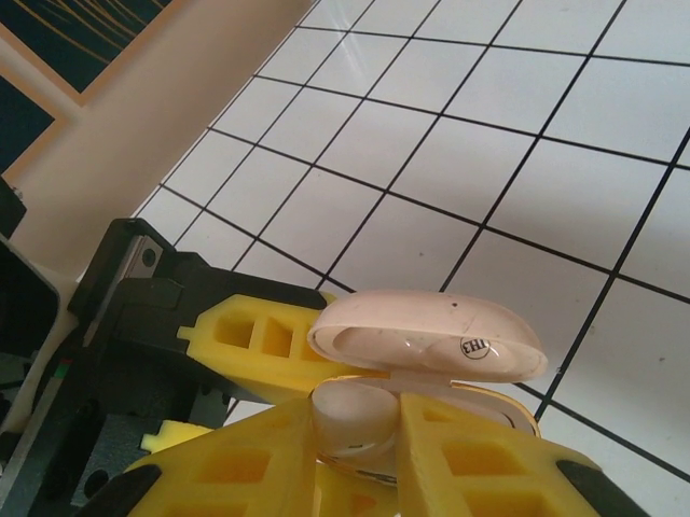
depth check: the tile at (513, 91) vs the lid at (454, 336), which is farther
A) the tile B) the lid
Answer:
A) the tile
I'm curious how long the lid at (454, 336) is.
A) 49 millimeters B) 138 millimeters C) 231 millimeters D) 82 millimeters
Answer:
A) 49 millimeters
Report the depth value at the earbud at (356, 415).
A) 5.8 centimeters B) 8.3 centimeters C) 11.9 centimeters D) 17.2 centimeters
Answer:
B) 8.3 centimeters
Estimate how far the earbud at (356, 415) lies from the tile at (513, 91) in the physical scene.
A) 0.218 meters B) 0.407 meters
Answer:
B) 0.407 meters
